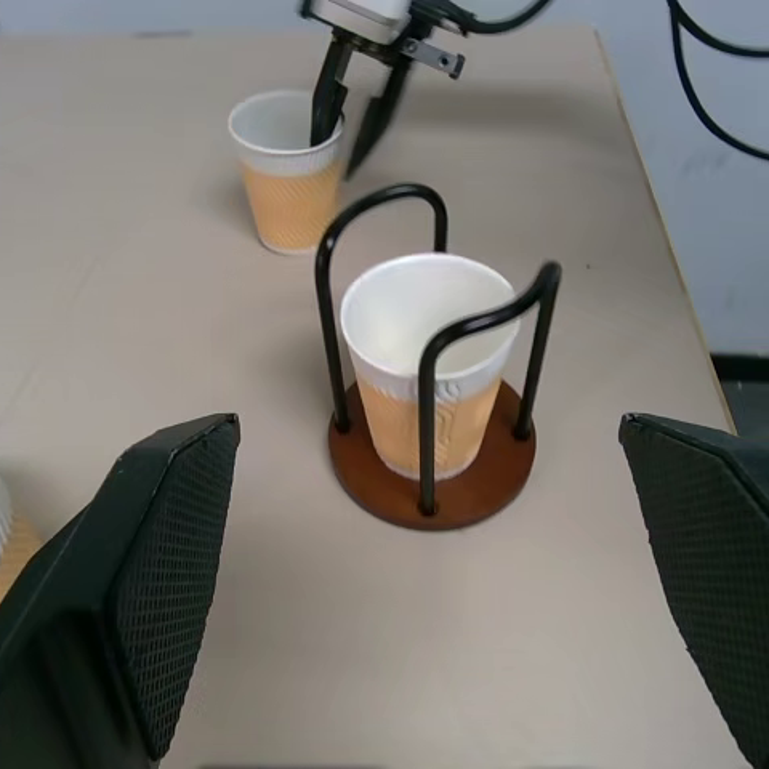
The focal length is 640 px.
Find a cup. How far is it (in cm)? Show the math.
Pixel: (290, 177)
Edges: (285, 92), (285, 253)
Size in pixels = 253 − 92 = 161 px
Actual size ≈ 10.5 cm
Depth = focal length × actual size ÷ size in pixels = 640 × 10.5 ÷ 161 = 41.7 cm
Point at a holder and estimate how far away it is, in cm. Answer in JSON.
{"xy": [454, 503], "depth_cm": 29.7}
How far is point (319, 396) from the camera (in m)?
0.350
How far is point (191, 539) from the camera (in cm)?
7.9
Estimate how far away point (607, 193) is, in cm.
45.4
